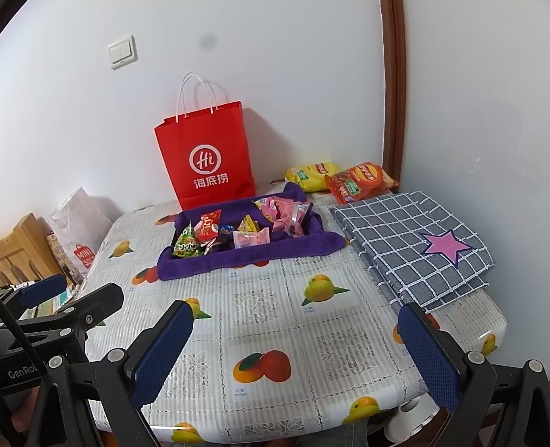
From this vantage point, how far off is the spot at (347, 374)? Estimated at 28.2 cm.
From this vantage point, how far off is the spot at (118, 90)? Estimated at 54.9 cm.
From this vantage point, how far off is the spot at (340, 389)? Estimated at 26.5 cm.
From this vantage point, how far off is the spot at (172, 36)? Estimated at 49.5 cm.
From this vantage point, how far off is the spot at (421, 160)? Estimated at 64.5 cm.
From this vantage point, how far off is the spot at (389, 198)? Estimated at 57.7 cm.
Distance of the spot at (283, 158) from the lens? 77.3 cm from the camera.
